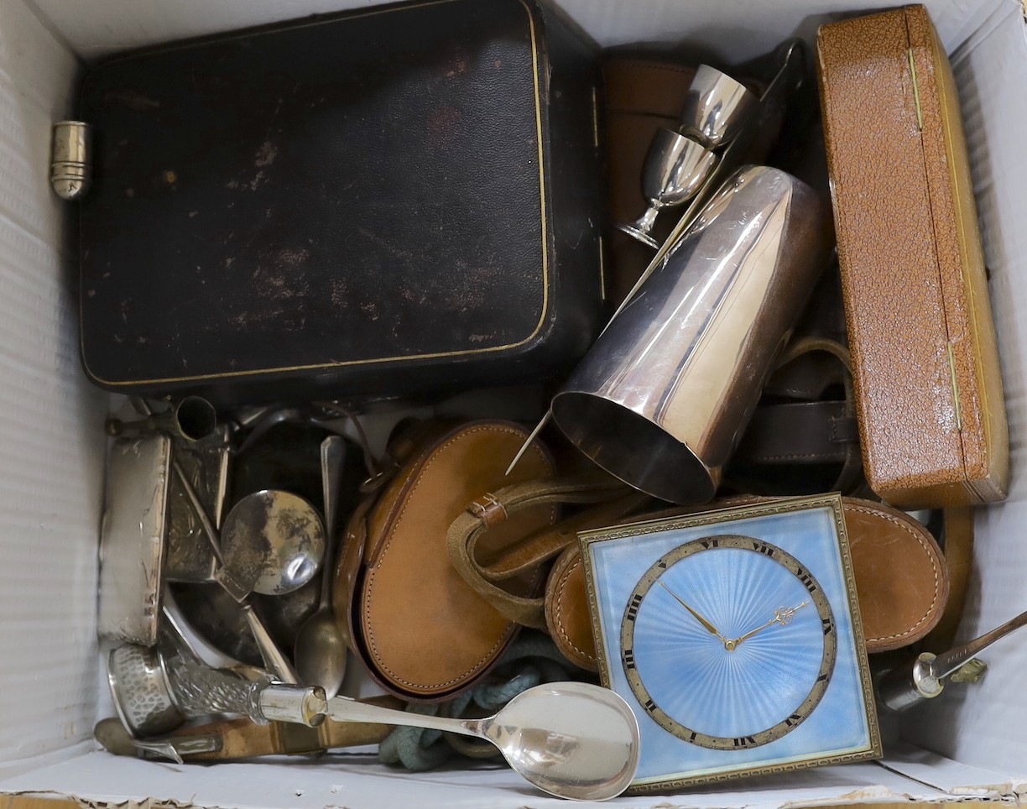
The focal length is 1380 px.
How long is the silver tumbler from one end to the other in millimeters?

about 136 millimetres

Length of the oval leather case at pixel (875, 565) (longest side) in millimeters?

about 156 millimetres

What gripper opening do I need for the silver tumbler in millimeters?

about 61 millimetres

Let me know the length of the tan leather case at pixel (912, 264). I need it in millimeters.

about 186 millimetres

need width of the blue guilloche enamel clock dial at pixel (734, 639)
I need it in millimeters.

about 119 millimetres

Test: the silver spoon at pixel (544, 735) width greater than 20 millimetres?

yes

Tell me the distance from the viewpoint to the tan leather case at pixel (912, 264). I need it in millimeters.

about 521 millimetres

